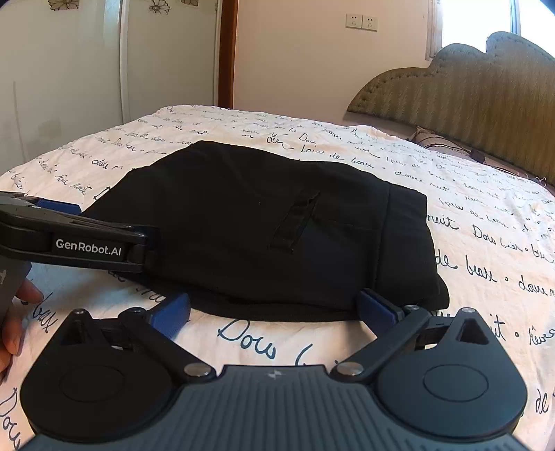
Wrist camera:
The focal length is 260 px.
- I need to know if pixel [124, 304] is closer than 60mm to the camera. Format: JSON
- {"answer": false}
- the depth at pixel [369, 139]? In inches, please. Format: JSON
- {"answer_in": 20.4}
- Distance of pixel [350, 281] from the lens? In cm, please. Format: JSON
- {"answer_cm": 13.9}
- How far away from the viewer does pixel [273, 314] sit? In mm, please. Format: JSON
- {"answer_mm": 137}
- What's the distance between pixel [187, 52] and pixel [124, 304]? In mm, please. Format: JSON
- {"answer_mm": 1388}
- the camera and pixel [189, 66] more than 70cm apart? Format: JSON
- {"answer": true}
